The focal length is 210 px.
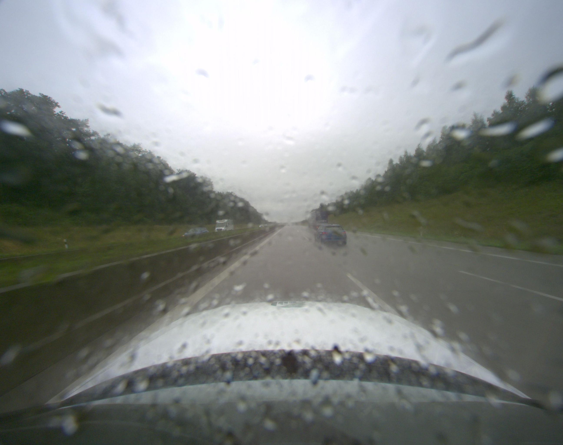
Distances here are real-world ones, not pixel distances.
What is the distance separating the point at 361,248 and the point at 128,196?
188 ft

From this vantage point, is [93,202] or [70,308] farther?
[93,202]

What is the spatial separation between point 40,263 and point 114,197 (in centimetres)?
5268

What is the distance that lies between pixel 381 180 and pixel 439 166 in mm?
22731

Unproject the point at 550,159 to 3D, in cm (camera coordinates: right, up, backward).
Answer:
(2397, 550, -1902)

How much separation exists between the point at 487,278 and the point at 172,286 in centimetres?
790

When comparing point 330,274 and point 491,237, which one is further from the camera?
point 491,237

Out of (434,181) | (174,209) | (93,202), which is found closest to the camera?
(434,181)

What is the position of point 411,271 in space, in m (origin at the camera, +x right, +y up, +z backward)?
(3.74, -1.48, -6.27)

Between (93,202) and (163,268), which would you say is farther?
(93,202)

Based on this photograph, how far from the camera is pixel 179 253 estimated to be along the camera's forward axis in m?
5.40

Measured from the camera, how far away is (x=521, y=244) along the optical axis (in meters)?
11.8

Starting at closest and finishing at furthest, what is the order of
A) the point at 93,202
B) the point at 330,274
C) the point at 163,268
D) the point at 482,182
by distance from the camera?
1. the point at 163,268
2. the point at 330,274
3. the point at 482,182
4. the point at 93,202

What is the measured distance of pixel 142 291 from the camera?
3847 millimetres

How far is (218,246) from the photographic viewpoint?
8392 millimetres

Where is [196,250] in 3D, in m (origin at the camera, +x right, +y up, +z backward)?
(-2.66, -0.87, -6.29)

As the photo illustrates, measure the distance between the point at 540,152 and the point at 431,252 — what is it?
23.4 metres

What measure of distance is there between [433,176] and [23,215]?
6702 cm

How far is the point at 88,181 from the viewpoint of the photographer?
140ft

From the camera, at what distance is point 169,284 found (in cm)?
463

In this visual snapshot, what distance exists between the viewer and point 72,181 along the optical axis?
159 feet

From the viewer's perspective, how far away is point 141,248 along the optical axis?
691cm

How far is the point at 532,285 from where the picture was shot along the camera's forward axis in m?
4.87
